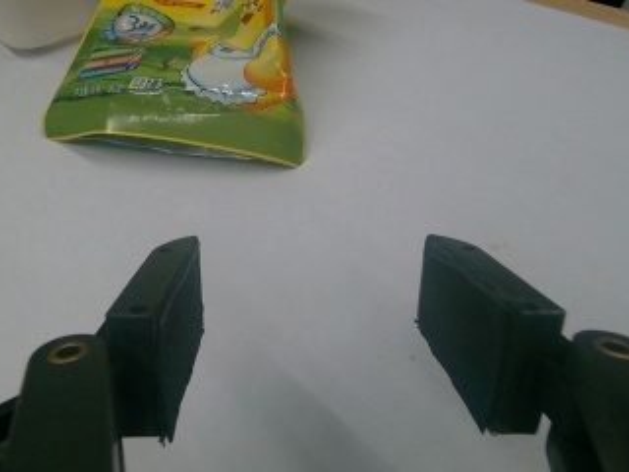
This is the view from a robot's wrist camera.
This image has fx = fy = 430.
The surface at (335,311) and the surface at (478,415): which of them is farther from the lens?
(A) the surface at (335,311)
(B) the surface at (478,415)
A

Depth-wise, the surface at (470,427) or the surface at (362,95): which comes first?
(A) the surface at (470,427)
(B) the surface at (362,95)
A

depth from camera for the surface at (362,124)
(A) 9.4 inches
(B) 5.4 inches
A

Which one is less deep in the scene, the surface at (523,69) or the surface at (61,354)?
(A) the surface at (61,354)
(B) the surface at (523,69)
A

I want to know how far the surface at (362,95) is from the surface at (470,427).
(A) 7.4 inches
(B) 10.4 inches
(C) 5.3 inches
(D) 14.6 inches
A

